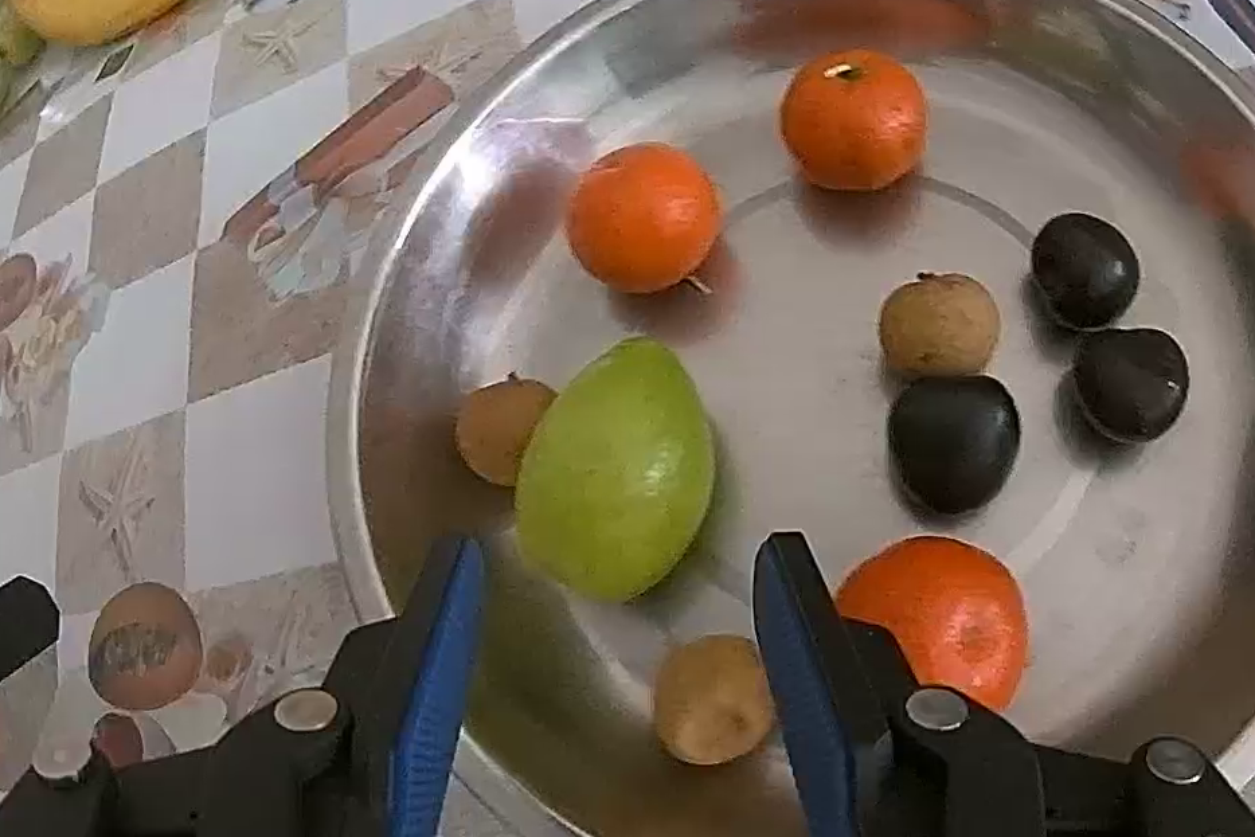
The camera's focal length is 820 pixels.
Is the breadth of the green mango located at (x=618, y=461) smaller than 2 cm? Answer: No
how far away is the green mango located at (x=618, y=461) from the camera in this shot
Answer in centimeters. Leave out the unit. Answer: 15.5
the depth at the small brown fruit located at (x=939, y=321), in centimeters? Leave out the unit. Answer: 15.7
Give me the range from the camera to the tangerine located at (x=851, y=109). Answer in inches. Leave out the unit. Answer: 7.1
